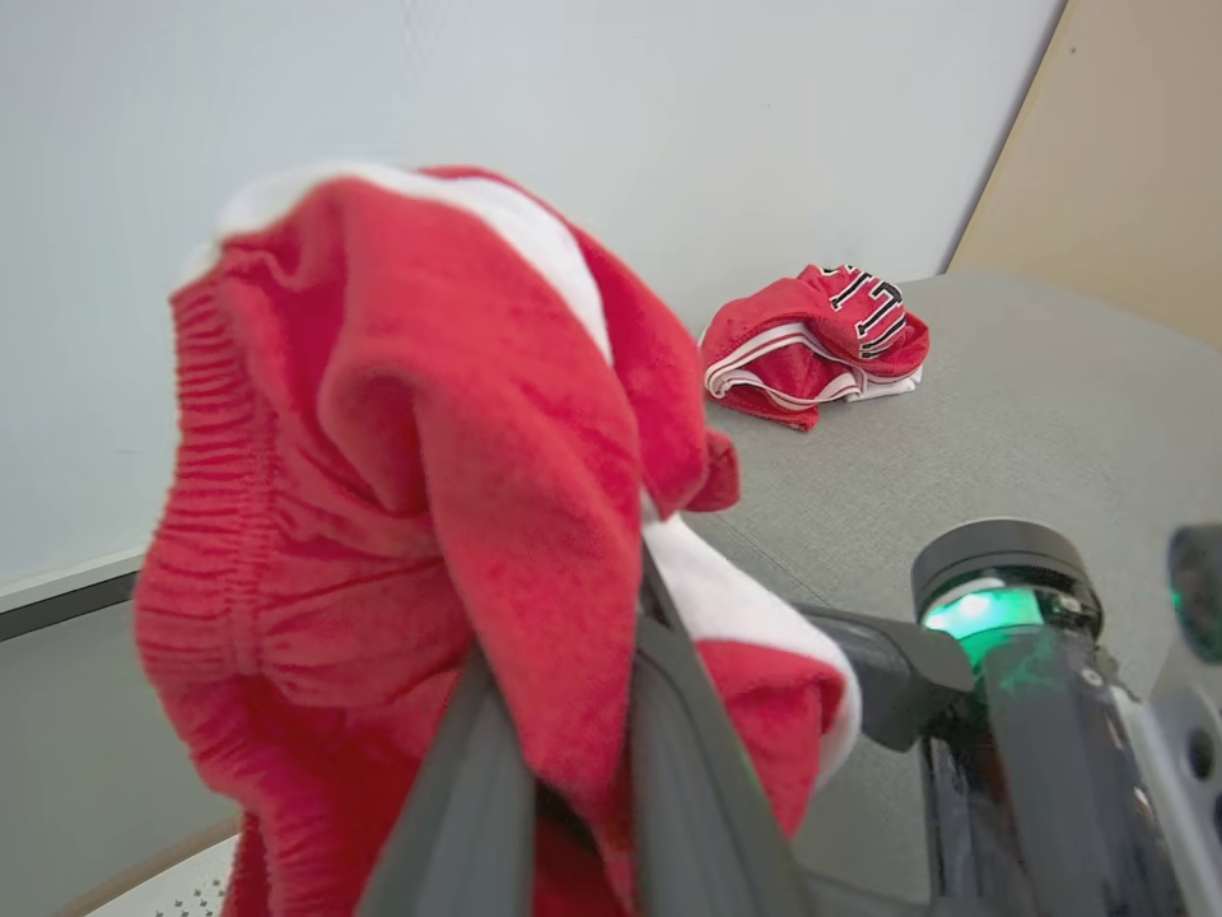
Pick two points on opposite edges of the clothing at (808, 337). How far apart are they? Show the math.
Physical size: about 11.2 cm
Edge pixels: (786, 279), (832, 400)
Size in pixels = sqrt((832 - 786)^2 + (400 - 279)^2) = 129 px
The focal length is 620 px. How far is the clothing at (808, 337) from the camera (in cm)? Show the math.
Depth = focal length * physical size / size in pixels = 620 * 11.2 / 129 = 53.8 cm
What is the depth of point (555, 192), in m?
0.785
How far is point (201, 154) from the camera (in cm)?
54.6
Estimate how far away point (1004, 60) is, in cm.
120.3
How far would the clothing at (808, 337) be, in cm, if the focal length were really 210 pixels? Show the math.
Depth = focal length * physical size / size in pixels = 210 * 11.2 / 129 = 18.2 cm
